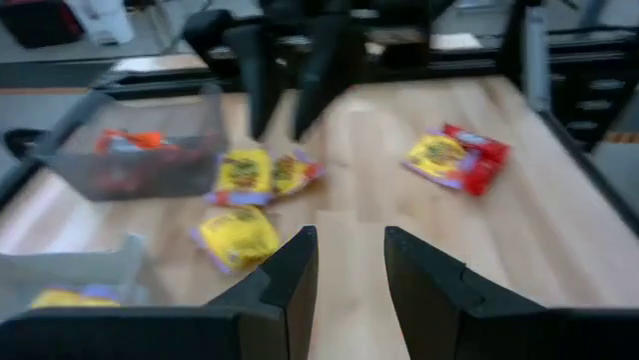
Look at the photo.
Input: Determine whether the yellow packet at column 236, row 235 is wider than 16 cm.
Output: no
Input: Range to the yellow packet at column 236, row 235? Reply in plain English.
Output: That's 33.3 cm.
